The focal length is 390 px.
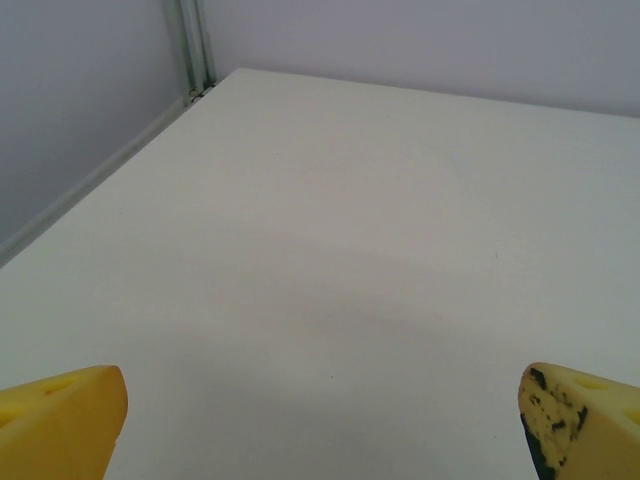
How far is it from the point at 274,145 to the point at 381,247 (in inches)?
5.93

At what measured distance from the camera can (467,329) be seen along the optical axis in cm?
20.7

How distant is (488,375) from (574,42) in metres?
0.345

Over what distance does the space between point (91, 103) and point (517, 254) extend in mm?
377

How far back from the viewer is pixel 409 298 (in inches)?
8.73

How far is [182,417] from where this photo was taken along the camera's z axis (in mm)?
173

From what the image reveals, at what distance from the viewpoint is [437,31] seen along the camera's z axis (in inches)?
15.30

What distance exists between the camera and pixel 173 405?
177mm

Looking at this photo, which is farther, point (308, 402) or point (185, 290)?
point (185, 290)

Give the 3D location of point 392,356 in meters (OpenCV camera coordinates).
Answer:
(0.038, 0.058, 0.196)

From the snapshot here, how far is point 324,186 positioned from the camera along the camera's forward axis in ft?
0.984

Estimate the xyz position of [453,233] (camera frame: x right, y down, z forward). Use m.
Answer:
(0.092, -0.004, 0.262)

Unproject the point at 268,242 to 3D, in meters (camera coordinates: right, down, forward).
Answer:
(-0.031, 0.002, 0.255)

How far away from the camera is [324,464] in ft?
0.523

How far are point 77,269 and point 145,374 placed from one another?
93 mm

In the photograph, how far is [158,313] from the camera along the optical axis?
8.41 inches

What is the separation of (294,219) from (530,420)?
202mm

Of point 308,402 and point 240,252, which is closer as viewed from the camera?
point 308,402

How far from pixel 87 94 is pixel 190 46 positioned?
0.481 feet

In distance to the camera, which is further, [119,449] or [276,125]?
[276,125]

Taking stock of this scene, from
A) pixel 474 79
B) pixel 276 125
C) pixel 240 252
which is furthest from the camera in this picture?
pixel 474 79

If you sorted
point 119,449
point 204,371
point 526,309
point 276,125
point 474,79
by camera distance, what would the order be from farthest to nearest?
point 474,79
point 276,125
point 526,309
point 204,371
point 119,449

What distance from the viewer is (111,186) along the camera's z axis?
0.984 feet
